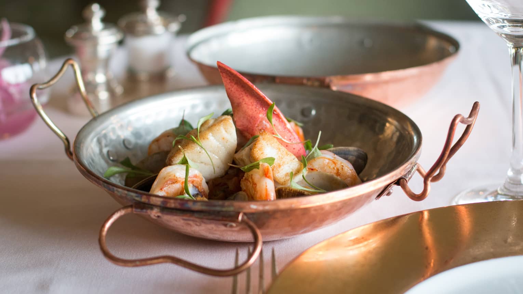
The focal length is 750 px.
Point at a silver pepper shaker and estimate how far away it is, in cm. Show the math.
Position in the image: (95, 59)
Edge pixels: (93, 3), (99, 112)
Span in pixels = sqrt((99 - 93)**2 + (112 - 3)**2) = 109 px
True span ~ 9.9 cm
Distance from the camera = focal length * true span / span in pixels = 750 * 9.9 / 109 = 68.1 cm
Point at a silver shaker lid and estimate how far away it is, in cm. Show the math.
Position in the image: (93, 29)
Edge pixels: (65, 32), (117, 26)
Span in pixels = sqrt((117 - 65)**2 + (32 - 26)**2) = 52 px
True span ~ 4.7 cm
Distance from the camera = focal length * true span / span in pixels = 750 * 4.7 / 52 = 67.8 cm
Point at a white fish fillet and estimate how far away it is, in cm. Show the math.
Position in the image: (213, 144)
Edge pixels: (169, 165), (235, 129)
Span in pixels = sqrt((235 - 169)**2 + (165 - 129)**2) = 75 px
True span ~ 4.4 cm
Distance from the camera = focal length * true span / span in pixels = 750 * 4.4 / 75 = 44.0 cm
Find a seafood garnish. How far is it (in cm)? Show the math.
Position in the image: (255, 109)
Edge pixels: (217, 63), (300, 155)
Span in pixels = sqrt((300 - 217)**2 + (155 - 63)**2) = 124 px
True span ~ 7.7 cm
Distance from the camera = focal length * true span / span in pixels = 750 * 7.7 / 124 = 46.6 cm
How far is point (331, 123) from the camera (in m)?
0.537
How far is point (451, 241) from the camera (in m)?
0.404
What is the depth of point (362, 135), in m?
0.515
